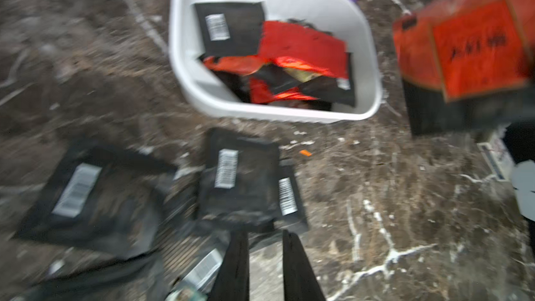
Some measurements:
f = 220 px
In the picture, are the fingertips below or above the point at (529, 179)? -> Below.
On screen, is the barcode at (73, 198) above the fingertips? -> Yes.
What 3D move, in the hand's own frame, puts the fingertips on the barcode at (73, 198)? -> Left: 15.9 centimetres, down: 4.2 centimetres, forward: 6.5 centimetres.
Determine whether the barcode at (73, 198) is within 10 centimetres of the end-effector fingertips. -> No.
